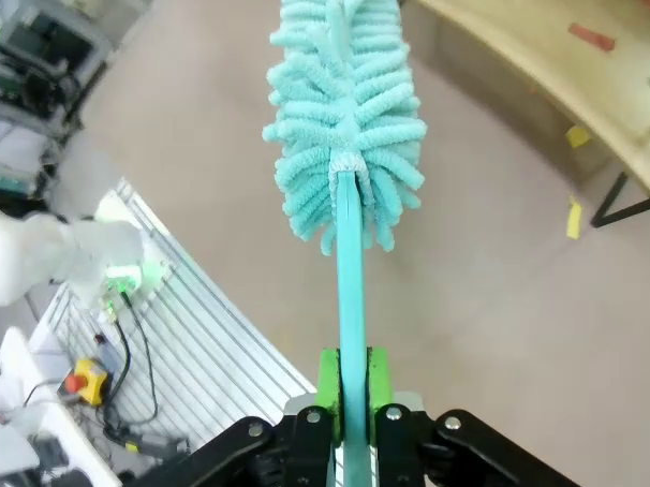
What's the camera's distance to the spot at pixel <436, 454>? Answer in cm. Digits only. 9.2
What's the camera's distance to the spot at pixel <79, 384>? Answer in cm. Digits only. 67.0
What's the camera's distance to the spot at pixel <511, 72>? Answer in cm. Digits only. 42.6
What's the camera's distance to the spot at pixel <4, 263>? Answer in cm. Digits only. 41.6
What's the camera's distance to the spot at pixel <458, 131>? Answer in cm. Digits only. 44.4
What's the camera's distance to the spot at pixel <251, 429>? Answer in cm. Digits only. 9.4
Estimate how far from the lens the spot at pixel <537, 294> is. Answer in cm. Digits only. 40.1
